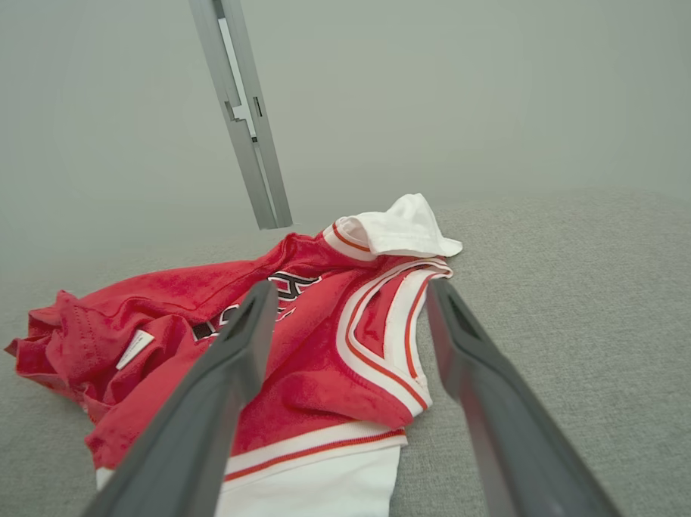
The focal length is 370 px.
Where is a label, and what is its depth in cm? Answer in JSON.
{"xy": [141, 339], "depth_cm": 23.0}
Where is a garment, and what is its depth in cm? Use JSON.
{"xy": [336, 404], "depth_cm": 21.2}
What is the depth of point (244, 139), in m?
0.720
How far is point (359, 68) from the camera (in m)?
0.650
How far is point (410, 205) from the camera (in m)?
0.345
